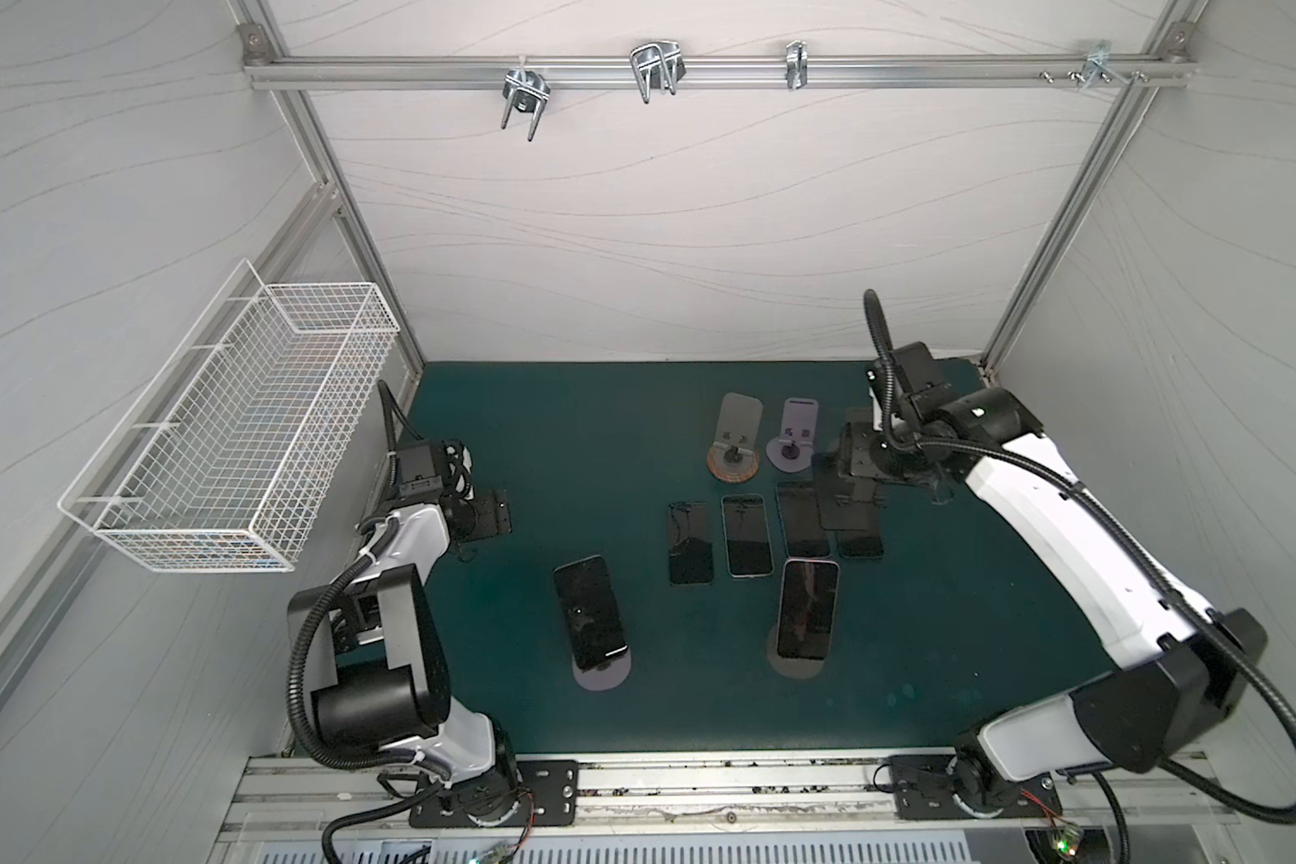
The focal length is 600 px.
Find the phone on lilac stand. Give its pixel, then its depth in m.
(805, 531), 0.997 m
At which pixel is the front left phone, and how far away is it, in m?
(597, 628), 0.783 m
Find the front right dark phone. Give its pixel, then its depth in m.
(689, 542), 0.979 m
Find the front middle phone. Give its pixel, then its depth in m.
(807, 599), 0.789 m
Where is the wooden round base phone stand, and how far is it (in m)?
(733, 456), 1.074 m
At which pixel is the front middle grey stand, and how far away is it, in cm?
(790, 666), 85.6 cm
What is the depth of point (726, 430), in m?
1.02
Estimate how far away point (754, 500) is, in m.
1.03
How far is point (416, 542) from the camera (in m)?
0.58
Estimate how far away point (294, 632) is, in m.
0.45
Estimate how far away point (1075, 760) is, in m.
0.54
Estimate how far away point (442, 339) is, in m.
1.23
